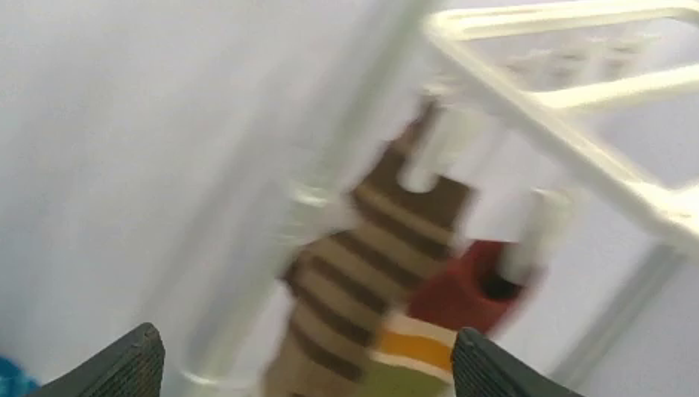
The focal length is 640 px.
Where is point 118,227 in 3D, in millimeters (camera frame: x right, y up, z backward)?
(-182, -23, -495)

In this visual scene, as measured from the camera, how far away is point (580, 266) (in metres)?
0.838

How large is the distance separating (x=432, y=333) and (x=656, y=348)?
675mm

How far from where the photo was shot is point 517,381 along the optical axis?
107mm

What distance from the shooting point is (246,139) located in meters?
0.508

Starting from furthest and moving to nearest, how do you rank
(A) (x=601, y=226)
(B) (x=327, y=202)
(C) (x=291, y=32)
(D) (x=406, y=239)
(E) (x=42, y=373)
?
1. (A) (x=601, y=226)
2. (E) (x=42, y=373)
3. (C) (x=291, y=32)
4. (D) (x=406, y=239)
5. (B) (x=327, y=202)

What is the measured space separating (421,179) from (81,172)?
0.818 ft

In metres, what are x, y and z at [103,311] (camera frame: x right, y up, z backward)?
(-0.210, -0.096, -0.529)

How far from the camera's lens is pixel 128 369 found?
0.117 metres

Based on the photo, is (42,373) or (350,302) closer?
(350,302)

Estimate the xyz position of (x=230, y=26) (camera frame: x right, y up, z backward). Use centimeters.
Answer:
(-8.4, 11.9, -45.5)

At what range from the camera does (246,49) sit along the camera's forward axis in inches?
18.52

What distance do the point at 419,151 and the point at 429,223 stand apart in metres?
0.042

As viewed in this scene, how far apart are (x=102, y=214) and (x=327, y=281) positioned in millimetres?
196

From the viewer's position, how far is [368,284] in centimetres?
38.6

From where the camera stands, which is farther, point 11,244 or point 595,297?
point 595,297

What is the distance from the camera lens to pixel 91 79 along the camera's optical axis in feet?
1.409

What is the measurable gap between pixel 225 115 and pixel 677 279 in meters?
0.695

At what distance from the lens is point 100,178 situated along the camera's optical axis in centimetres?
46.7

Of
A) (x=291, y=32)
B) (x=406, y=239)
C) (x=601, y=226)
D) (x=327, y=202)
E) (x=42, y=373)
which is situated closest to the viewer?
(x=327, y=202)

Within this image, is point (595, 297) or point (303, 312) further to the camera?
point (595, 297)

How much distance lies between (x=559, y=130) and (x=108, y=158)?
1.027 ft

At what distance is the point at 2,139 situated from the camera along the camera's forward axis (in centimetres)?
42.1
